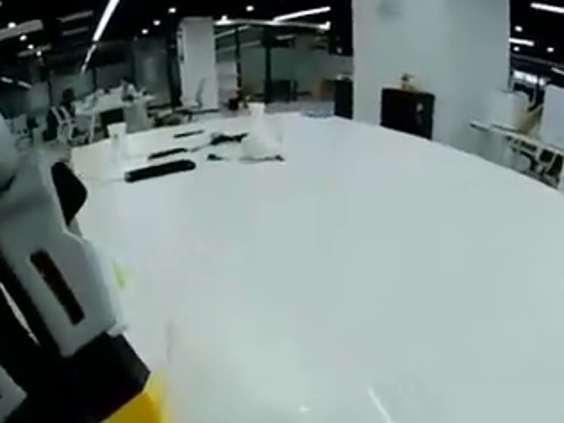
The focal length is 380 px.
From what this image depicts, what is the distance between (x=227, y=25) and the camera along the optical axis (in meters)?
5.660

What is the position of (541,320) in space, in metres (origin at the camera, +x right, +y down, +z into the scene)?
(0.310, 0.104, 0.354)

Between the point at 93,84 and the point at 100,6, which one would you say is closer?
the point at 100,6

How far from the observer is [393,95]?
100.27 inches

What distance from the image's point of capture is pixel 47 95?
5105 millimetres

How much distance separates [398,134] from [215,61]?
5.110m

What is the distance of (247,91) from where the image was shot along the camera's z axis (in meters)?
5.943

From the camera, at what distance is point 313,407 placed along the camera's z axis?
25.2cm

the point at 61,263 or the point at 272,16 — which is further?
the point at 272,16

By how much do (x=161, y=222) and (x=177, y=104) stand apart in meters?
5.702

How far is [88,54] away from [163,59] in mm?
1243

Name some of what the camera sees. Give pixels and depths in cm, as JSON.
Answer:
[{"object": "white table", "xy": [473, 313], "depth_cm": 36.7}]

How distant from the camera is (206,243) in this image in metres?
0.508

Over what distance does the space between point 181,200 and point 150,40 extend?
5974 millimetres

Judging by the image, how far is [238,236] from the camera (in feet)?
1.726

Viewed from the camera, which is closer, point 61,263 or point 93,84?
point 61,263

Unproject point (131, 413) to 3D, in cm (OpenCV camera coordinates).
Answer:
(-5.0, 6.5, 10.3)

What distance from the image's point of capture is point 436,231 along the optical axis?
0.563 meters
